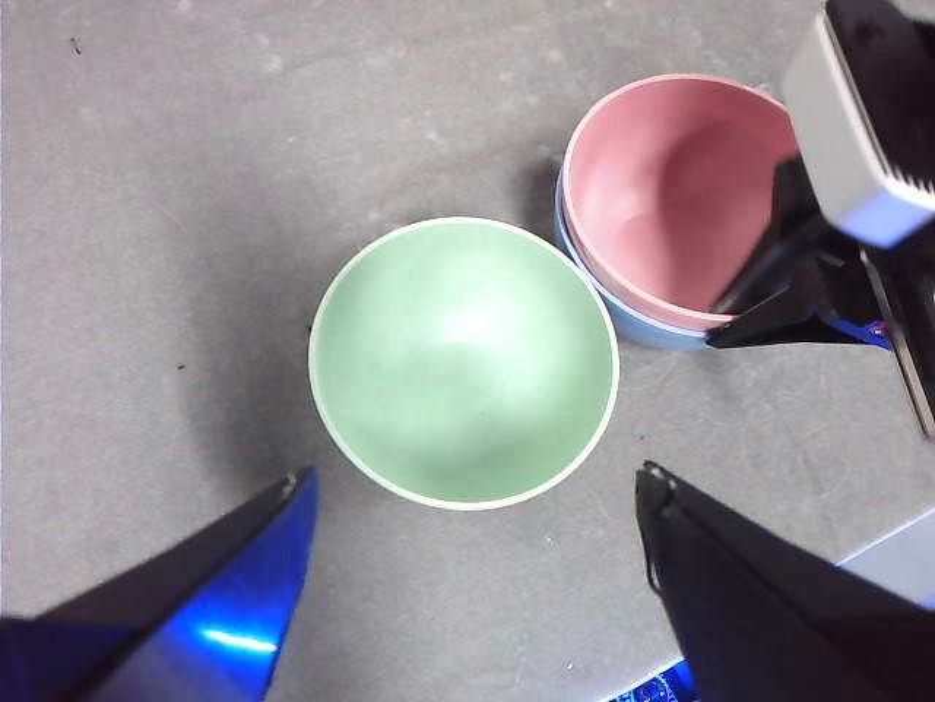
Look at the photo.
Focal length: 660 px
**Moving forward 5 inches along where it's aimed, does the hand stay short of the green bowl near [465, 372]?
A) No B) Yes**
B

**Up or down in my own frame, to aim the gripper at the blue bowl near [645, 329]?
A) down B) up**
A

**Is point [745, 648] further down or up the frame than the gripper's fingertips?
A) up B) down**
B

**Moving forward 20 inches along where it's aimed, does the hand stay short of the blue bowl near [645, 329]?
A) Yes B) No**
B

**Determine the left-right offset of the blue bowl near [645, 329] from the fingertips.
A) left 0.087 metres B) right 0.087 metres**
B

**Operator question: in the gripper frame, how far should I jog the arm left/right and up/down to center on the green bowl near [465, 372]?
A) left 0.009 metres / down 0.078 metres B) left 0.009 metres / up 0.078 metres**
A

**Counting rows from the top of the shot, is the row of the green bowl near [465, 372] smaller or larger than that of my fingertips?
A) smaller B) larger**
A

